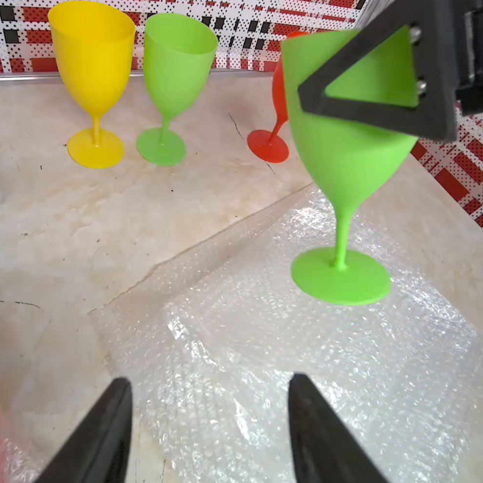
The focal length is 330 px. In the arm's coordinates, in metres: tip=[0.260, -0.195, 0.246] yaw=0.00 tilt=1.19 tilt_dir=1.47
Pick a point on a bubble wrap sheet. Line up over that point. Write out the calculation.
Bubble wrap sheet: pixel (211, 333)
Spot straight below the gripper: (136, 467)
Error right in the image ≈ 0.062 m
Error up in the image ≈ 0.107 m
Image right, in the arm's axes = (cos(yaw), sin(yaw)) = (cos(0.00), sin(0.00)) = (1.000, 0.000)
Image up, in the arm's axes = (-sin(yaw), cos(yaw)) = (0.000, 1.000)
Move = error right × image right + error up × image up = 0.062 × (1.000, 0.000) + 0.107 × (0.000, 1.000) = (0.062, 0.107) m
New position = tip + move = (0.260, -0.195) + (0.062, 0.107) = (0.322, -0.088) m
Length of the move = √(0.062² + 0.107²) = 0.124 m
Lined up before moving (within 0.02 m)? 0.124 ≥ 0.02, so no
